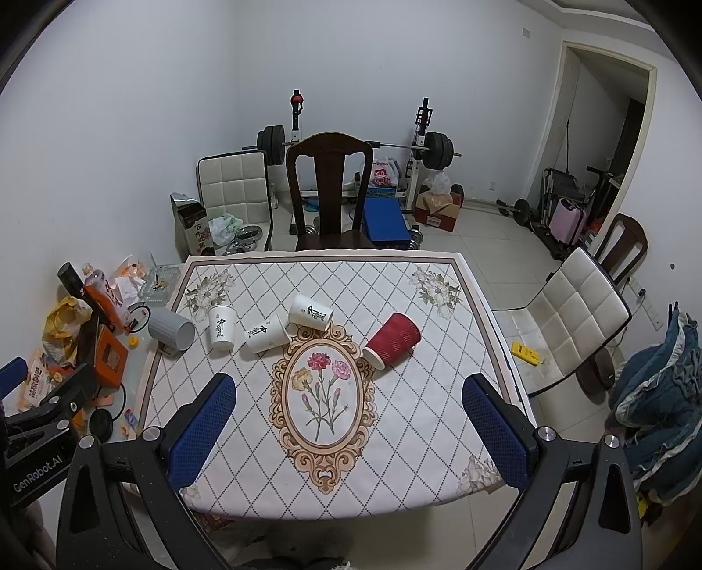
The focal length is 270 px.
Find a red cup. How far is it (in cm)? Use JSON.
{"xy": [398, 335], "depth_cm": 55.0}
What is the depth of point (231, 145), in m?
1.703
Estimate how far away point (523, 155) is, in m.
2.178
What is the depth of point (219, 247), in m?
1.263
